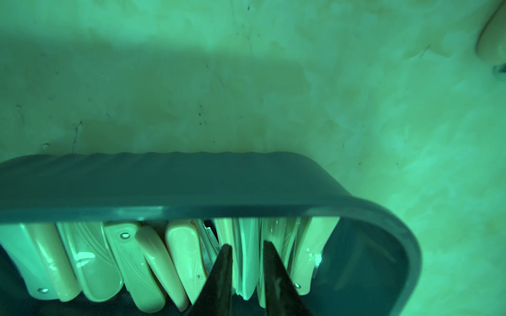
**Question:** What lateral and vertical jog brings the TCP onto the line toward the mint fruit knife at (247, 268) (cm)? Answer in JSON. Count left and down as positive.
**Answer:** {"left_cm": 0.1, "down_cm": 3.2}

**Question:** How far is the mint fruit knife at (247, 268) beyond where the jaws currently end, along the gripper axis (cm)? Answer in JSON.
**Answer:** {"answer_cm": 1.4}

